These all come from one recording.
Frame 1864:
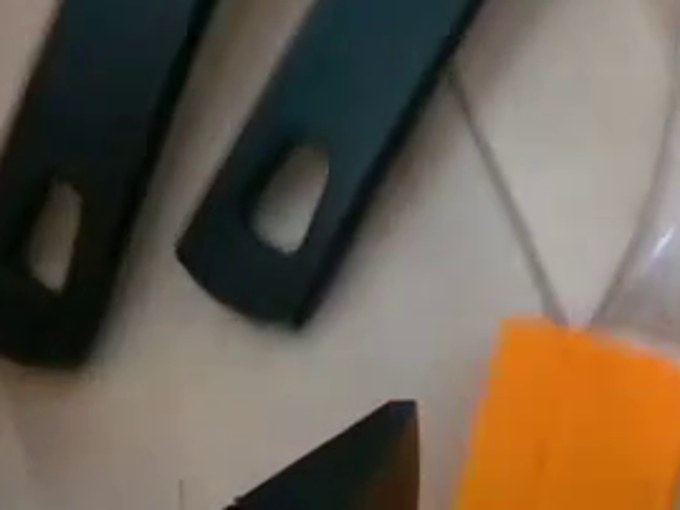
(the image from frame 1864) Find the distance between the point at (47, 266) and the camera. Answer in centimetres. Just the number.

15.0

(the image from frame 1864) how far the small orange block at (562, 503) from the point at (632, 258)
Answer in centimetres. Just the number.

4.3

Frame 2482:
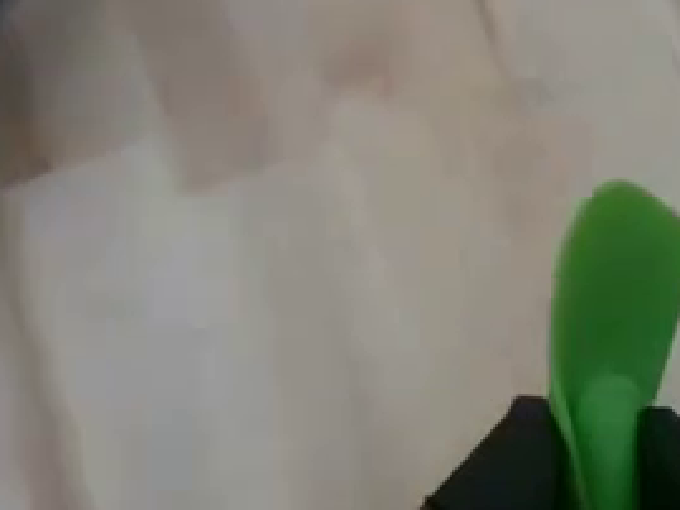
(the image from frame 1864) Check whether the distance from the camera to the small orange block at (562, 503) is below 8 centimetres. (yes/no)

No.

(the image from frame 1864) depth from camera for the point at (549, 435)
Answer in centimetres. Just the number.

12.2

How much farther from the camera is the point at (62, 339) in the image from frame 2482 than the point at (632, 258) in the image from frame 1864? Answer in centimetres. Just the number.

9.6

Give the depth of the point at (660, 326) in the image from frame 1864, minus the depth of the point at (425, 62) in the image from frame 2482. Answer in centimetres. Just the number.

-9.4

